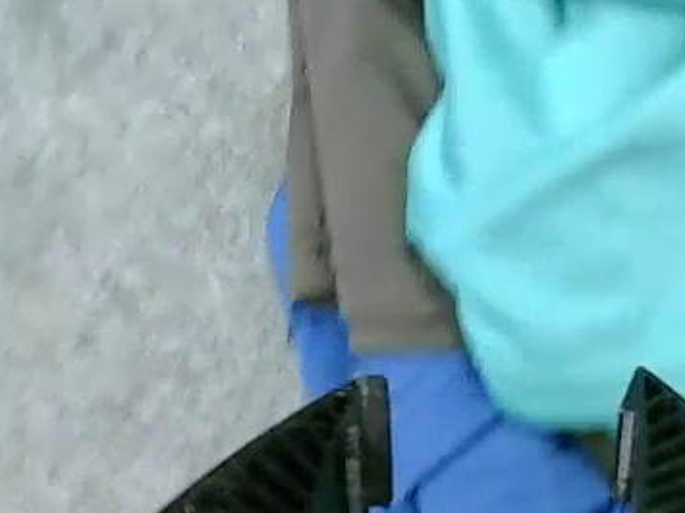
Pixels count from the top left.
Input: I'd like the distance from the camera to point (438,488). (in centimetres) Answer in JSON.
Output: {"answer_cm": 22.5}
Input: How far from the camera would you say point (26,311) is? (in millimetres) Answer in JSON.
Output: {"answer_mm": 266}
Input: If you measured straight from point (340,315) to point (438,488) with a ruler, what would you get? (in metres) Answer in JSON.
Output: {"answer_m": 0.052}
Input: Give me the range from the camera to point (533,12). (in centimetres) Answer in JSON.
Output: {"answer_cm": 21.2}
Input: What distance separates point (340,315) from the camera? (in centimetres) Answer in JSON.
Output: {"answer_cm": 23.8}
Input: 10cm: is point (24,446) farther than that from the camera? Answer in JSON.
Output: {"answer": true}
